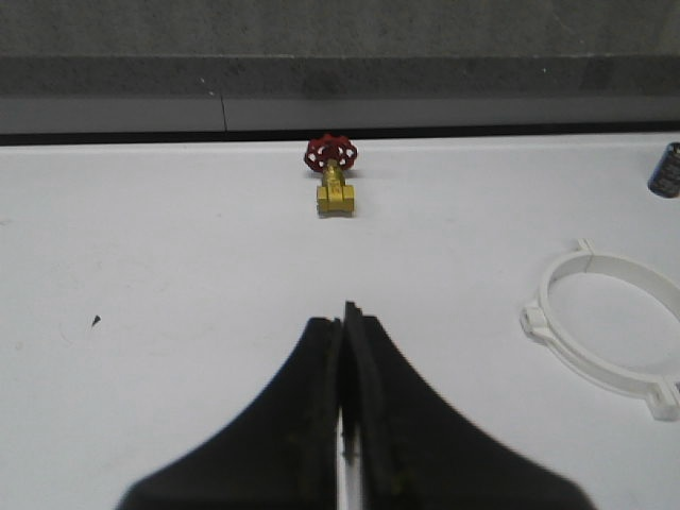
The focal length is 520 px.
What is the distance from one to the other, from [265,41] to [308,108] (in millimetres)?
78

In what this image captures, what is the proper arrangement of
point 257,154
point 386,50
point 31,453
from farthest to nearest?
point 257,154 > point 386,50 > point 31,453

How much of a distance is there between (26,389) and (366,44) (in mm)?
411

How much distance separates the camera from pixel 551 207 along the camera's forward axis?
49.9cm

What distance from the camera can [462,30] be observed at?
545 mm

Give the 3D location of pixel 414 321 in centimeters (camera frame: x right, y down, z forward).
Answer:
(5.7, 6.9, 39.9)

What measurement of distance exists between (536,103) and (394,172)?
176mm

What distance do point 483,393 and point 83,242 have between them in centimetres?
34.5

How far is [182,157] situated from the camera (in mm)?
539

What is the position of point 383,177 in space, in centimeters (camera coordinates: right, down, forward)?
(4.3, -5.4, 52.6)

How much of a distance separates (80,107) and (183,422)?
349 millimetres

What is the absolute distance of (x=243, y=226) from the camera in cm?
46.8

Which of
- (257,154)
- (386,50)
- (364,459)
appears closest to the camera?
(364,459)

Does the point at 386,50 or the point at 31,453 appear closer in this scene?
the point at 31,453

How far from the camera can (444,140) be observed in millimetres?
576

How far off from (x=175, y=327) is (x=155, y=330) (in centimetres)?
1.4

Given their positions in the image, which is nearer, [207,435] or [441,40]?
[207,435]

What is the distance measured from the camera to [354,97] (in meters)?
0.538

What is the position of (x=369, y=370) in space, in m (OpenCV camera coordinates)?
(0.005, 0.025, 0.093)

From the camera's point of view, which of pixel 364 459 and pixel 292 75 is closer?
pixel 364 459

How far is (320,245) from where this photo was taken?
454 millimetres

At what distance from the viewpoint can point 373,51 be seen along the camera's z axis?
51.1 centimetres

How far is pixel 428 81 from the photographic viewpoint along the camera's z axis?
528 millimetres
